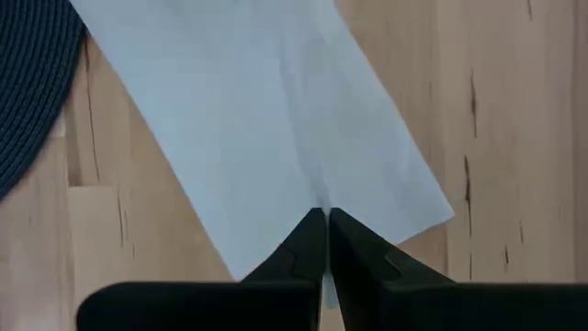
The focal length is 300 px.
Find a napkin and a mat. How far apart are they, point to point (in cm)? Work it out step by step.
Napkin: pixel (265, 119), depth ≈ 16.4 cm
Mat: pixel (32, 100), depth ≈ 18.3 cm
Offset across the image ≈ 14.7 cm
Depth offset = 18.3 - 16.4 = 1.9 cm
Total distance = sqrt(offset across the image^2 + depth offset^2) = sqrt(14.7^2 + 1.9^2) = 14.8 cm
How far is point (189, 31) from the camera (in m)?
0.169
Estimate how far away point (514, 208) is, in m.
0.149
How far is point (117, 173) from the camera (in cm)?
17.7
